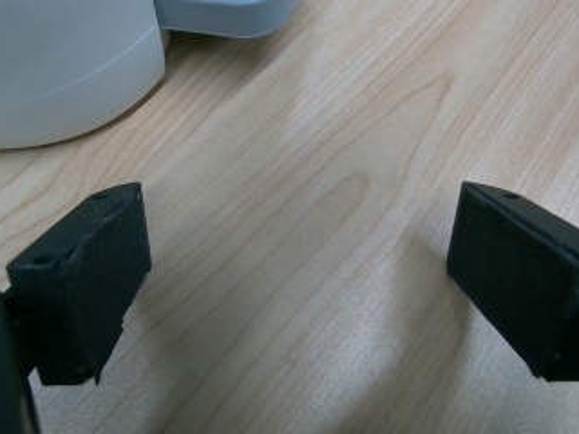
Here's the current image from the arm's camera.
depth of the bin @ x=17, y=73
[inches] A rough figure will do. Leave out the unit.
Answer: 3
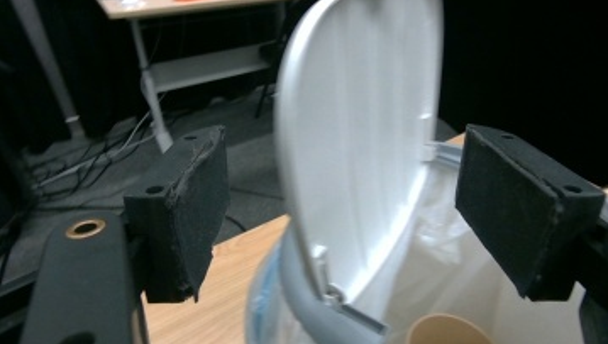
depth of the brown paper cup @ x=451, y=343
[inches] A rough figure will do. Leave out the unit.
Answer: 12
